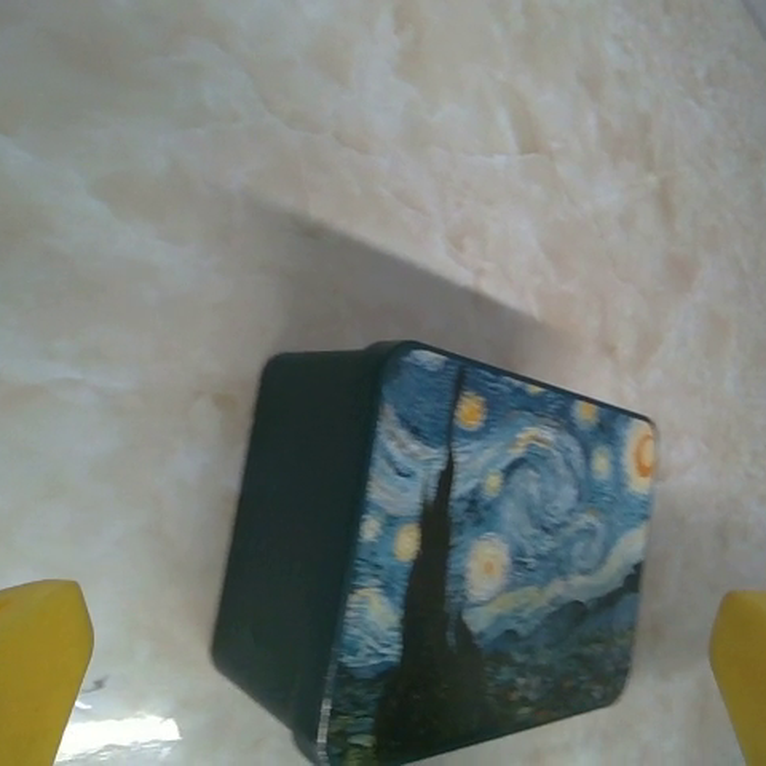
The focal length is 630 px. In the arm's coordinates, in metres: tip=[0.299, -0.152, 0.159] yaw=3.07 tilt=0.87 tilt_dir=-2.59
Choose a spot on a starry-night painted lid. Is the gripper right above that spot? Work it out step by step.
Starry-night painted lid: pixel (509, 551)
Going straight down, the gripper lands at: (84, 495)
Error right in the image ≈ 0.118 m
Error up in the image ≈ -0.023 m
Image right, in the arm's axes = (cos(yaw), sin(yaw)) = (cos(3.07), sin(3.07)) = (-0.997, 0.072)
Image up, in the arm's axes = (-sin(yaw), cos(yaw)) = (-0.072, -0.997)
Move = error right × image right + error up × image up = 0.118 × (-0.997, 0.072) + (-0.023) × (-0.072, -0.997) = (-0.116, 0.031) m
New position = tip + move = (0.299, -0.152) + (-0.116, 0.031) = (0.183, -0.121) m
Distance to move = √((-0.116)² + 0.031²) = 0.120 m
Lined up (within 0.02 m)? 0.120 ≥ 0.02, so no
